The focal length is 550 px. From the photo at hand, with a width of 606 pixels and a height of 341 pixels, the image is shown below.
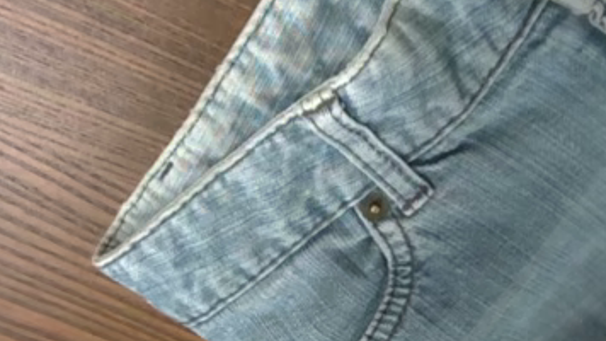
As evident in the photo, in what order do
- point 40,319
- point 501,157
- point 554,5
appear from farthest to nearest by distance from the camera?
point 40,319, point 501,157, point 554,5

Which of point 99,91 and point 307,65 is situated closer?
point 307,65

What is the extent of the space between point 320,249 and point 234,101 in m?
0.05

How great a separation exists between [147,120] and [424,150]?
0.09 meters

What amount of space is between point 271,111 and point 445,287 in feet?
0.28

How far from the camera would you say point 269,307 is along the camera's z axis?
191 mm

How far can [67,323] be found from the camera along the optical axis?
233mm

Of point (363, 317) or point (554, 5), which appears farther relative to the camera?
point (363, 317)

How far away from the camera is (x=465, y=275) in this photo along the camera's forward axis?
0.617 feet

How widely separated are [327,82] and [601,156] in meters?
0.10

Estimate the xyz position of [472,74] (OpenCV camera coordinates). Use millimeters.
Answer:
(49, -28, 158)

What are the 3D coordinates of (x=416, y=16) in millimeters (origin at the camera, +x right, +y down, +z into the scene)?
(31, -42, 151)

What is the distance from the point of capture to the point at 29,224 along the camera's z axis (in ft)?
0.69

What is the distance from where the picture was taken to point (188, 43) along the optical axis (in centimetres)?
17.5

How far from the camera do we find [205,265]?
18.6cm

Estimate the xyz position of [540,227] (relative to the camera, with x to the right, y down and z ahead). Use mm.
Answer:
(83, 20, 184)

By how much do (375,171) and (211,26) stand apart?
2.57 inches

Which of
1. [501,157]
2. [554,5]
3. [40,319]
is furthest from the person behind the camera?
[40,319]

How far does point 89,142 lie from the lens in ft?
0.63

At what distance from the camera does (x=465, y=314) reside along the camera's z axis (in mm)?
194

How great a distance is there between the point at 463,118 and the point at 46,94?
130 millimetres

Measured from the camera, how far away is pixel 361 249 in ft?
0.60

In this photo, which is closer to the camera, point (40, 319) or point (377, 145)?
point (377, 145)
